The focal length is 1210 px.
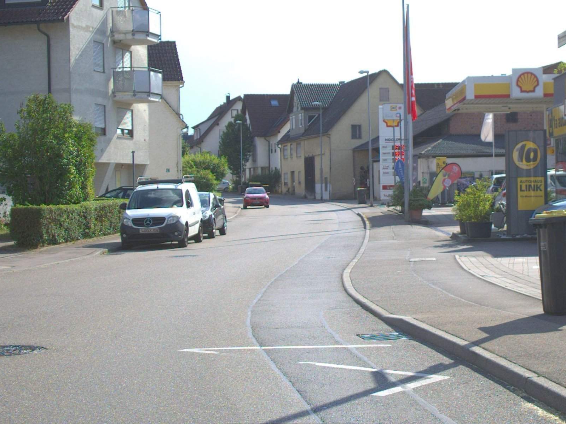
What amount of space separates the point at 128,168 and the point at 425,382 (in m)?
50.3

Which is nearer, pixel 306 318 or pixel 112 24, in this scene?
pixel 306 318

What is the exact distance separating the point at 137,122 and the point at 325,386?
160 ft

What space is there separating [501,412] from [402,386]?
1.16 metres

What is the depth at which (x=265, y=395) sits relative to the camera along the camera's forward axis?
28.5 feet

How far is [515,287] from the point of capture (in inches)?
624

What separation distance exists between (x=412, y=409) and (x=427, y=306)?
5.92 m

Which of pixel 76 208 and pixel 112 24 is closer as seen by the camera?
pixel 76 208

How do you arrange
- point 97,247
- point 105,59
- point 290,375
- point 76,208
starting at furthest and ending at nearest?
point 105,59 → point 76,208 → point 97,247 → point 290,375

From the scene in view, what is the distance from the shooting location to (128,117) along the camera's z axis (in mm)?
56026

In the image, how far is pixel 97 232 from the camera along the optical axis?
3593cm

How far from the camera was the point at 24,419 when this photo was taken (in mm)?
7924

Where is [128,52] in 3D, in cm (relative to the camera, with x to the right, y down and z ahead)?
(-714, -735, 5606)

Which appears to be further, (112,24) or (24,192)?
(112,24)

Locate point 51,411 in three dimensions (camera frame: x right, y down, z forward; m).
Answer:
(-1.56, 1.33, 8.17)

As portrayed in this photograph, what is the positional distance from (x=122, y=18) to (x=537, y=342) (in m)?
46.9

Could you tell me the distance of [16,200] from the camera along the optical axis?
3573 cm

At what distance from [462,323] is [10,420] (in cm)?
541

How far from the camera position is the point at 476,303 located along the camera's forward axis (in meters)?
14.2

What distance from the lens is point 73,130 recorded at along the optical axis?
3732 centimetres

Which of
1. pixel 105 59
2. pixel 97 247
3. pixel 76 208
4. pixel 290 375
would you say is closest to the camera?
pixel 290 375

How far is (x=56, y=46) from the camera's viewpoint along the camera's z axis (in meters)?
51.6

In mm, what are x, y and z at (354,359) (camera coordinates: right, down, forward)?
(615, 1262, 10394)
